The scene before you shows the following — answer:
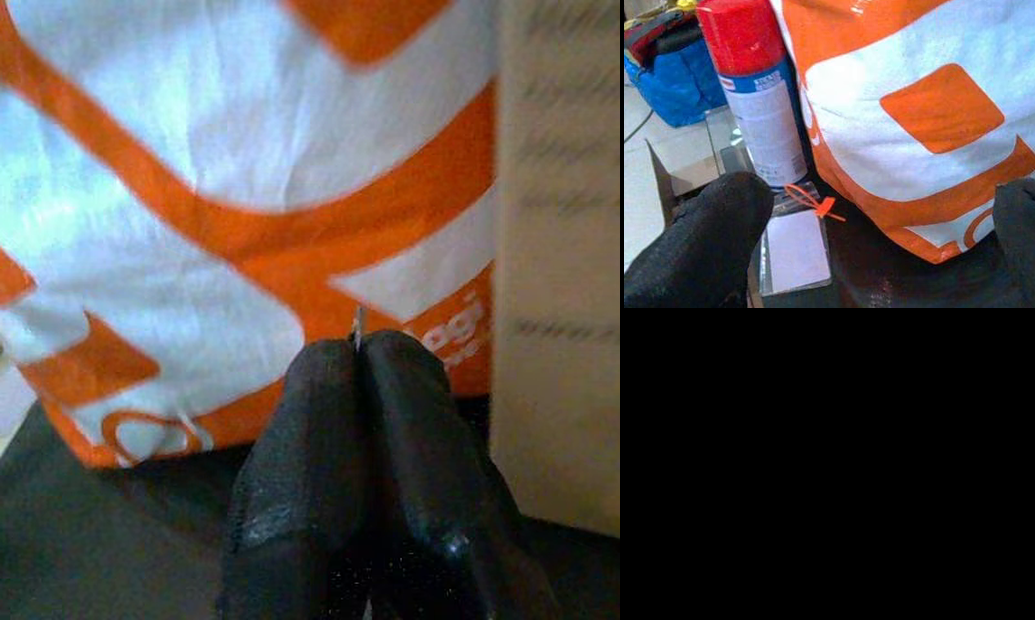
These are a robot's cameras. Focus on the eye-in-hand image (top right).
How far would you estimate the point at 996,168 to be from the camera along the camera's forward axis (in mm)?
251

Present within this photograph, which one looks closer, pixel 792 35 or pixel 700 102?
pixel 792 35

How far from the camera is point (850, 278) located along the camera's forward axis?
0.318 meters

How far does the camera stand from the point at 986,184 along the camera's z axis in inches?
10.19

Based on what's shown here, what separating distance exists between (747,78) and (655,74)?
1234 millimetres

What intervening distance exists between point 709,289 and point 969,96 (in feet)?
0.624

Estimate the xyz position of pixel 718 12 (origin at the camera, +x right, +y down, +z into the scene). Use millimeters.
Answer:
(-81, -103, 277)

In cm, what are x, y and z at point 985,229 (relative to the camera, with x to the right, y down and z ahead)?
(12.8, 6.2, 29.2)

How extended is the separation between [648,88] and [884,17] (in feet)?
4.676

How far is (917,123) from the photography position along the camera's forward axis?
22.4cm

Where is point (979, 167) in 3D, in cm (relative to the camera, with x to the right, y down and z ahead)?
(10.3, 0.9, 24.6)

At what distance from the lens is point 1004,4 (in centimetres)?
18.8

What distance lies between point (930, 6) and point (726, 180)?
14.7cm

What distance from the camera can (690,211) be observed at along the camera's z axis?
0.076 metres

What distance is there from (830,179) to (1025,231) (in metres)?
0.251

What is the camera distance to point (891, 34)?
0.634 feet

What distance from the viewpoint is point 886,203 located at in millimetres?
275

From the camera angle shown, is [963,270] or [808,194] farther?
[808,194]

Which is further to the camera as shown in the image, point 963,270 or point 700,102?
point 700,102

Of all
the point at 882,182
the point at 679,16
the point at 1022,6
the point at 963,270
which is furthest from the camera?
the point at 679,16

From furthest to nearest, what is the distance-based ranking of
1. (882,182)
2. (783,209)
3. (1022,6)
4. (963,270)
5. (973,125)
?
(783,209) > (963,270) > (882,182) > (973,125) > (1022,6)

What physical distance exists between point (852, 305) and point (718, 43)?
0.235m

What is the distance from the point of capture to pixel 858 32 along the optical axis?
7.88 inches
